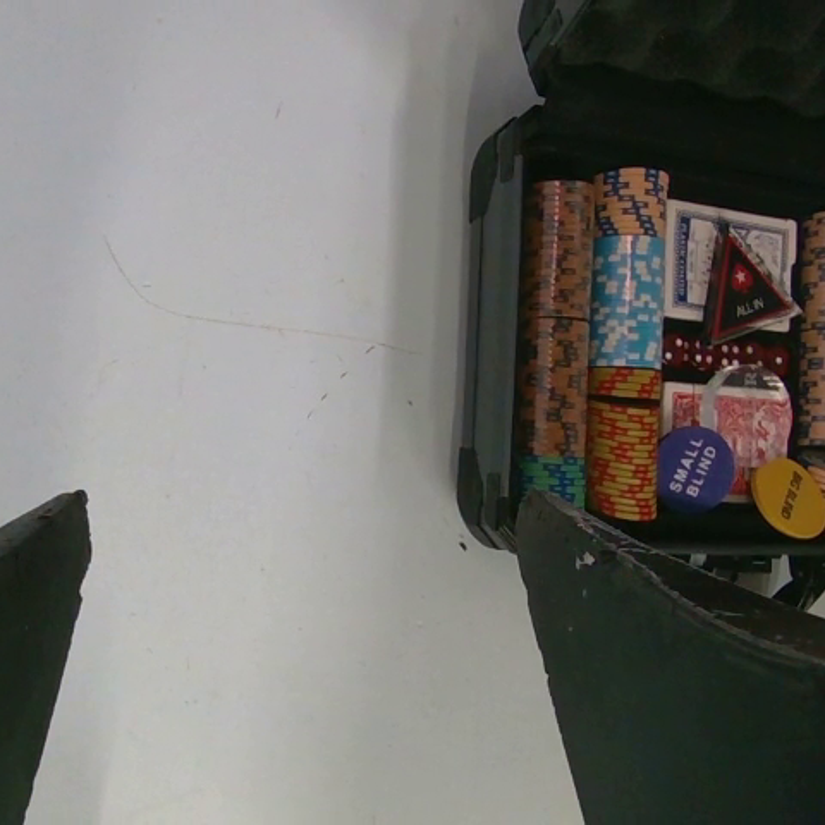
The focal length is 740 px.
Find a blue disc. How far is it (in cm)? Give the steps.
Location: (695, 456)
Opposite edges: (696, 427), (696, 513)
Span in pixels = 513 - 427 = 86 px
Actual span: about 4.6 cm
Depth = focal length * actual span / span in pixels = 740 * 4.6 / 86 = 39.6 cm
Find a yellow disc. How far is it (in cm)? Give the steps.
Location: (786, 488)
Opposite edges: (772, 463), (809, 538)
Span in pixels = sqrt((809 - 772)^2 + (538 - 463)^2) = 84 px
Actual span: about 4.4 cm
Depth = focal length * actual span / span in pixels = 740 * 4.4 / 84 = 38.8 cm
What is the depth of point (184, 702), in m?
0.350
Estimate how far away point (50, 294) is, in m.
0.336
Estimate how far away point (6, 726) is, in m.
0.107
